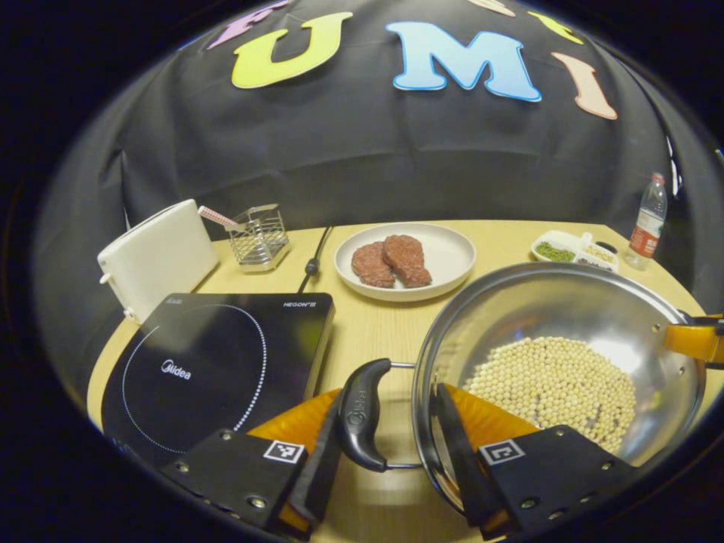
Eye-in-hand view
Which is nearer to us in this shot, the surface at 323,194 or the surface at 372,342?
surface at 372,342

Measure the straight-line distance from the surface at 372,342 to the surface at 323,194. (Unit: m)
0.451

Is the surface at 427,180 farther from the camera than the surface at 448,418, or is it the other way around?
surface at 427,180

From this vantage point, how far off is the surface at 277,398 (m)?
0.150

Estimate the distance between the camera and the surface at 237,283. (Unit: m)
0.416

